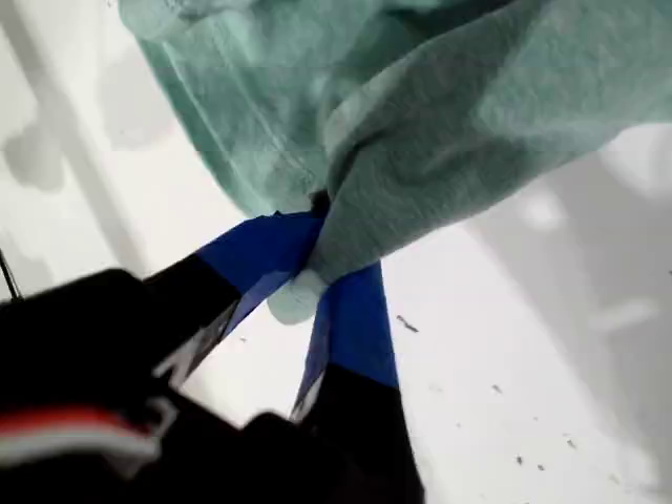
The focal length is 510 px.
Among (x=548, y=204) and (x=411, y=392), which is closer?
(x=548, y=204)

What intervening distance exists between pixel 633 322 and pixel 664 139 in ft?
0.207

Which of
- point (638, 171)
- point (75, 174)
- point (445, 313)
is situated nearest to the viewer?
point (638, 171)

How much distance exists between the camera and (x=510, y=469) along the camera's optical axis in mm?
234

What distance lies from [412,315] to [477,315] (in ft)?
0.093

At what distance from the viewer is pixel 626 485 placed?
8.15 inches

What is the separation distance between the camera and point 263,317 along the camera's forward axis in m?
0.270

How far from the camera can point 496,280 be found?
0.630 feet

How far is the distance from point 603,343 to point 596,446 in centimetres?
5.1

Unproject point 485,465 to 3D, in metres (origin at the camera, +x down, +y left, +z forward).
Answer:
(0.099, -0.071, 0.241)

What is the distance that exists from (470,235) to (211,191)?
0.409ft

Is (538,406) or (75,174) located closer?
(538,406)

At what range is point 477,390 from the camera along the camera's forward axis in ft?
0.727

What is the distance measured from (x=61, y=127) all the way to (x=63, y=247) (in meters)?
0.093

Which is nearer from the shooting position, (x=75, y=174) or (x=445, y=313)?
(x=445, y=313)

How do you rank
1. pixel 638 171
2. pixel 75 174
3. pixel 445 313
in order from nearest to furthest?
pixel 638 171, pixel 445 313, pixel 75 174

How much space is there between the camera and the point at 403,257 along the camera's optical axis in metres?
0.208

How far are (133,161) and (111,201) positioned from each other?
3.8cm

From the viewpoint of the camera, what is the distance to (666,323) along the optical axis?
0.554ft

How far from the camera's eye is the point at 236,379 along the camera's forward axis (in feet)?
1.014

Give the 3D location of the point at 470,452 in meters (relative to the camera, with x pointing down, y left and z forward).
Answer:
(0.093, -0.065, 0.242)

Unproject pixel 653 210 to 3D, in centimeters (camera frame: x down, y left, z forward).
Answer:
(-1.2, -9.6, 15.5)

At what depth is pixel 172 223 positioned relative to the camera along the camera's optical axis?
27.1 centimetres
